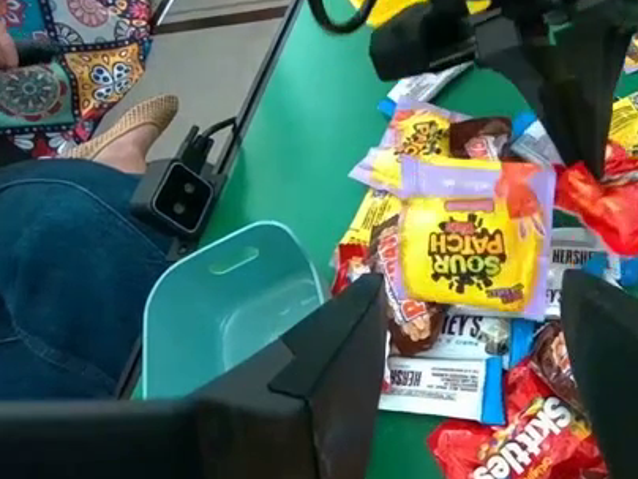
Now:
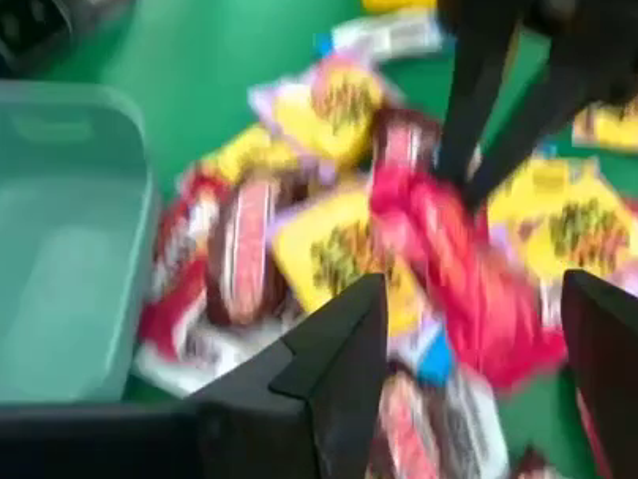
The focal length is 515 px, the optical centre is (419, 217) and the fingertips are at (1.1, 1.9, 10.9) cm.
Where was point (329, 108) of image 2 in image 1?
[412, 151]
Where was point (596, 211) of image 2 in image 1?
out of view
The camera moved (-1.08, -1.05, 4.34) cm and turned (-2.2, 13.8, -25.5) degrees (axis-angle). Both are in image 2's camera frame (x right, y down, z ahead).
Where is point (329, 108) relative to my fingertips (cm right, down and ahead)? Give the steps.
Match in image 1: (412, 151)
Lens distortion: small
Corrected for the turn = (412, 151) rotated by (2.2, -13.8, 25.5) degrees = (324, 105)
Shift in x = 324 − 329 = -5 px, too small to triangulate
Depth ≈ 30.0 cm
Right of the camera = (x − centre x) × depth / focal length = (329 − 419) × 30.0 / 515 = -5.2 cm
Down from the camera = (y − centre y) × depth / focal length = (108 − 217) × 30.0 / 515 = -6.3 cm
From the fingertips = (right, down, depth) − fingertips = (-5.2, -6.3, 30.0) − (1.1, 1.9, 10.9) = (-6.3, -8.2, 19.1) cm
Is that point where the fingertips would close? no
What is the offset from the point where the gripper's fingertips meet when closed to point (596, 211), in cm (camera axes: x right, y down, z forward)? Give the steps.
Match in image 1: out of view, so can't triangulate
Depth ≈ 27.4 cm
Right of the camera = (x − centre x) × depth / focal length = (596 − 419) × 27.4 / 515 = 9.4 cm
Down from the camera = (y − centre y) × depth / focal length = (211 − 217) × 27.4 / 515 = -0.3 cm
From the fingertips = (right, down, depth) − fingertips = (9.4, -0.3, 27.4) − (1.1, 1.9, 10.9) = (8.3, -2.2, 16.5) cm
Is that point where the fingertips would close? no
